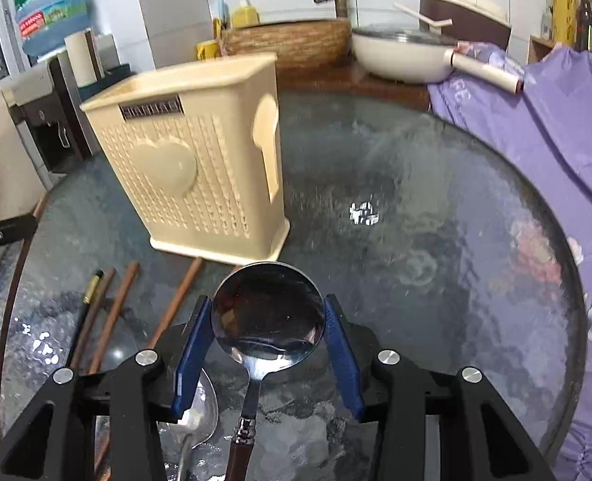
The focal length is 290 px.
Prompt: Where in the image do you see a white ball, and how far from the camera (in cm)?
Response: No white ball in view, so I can't say.

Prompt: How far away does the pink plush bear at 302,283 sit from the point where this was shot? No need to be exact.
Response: No pink plush bear in view, so I can't say.

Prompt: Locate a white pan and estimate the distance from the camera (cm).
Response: 403,52, 52 centimeters

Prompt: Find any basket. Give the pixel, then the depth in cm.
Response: 198,166, 18 centimeters

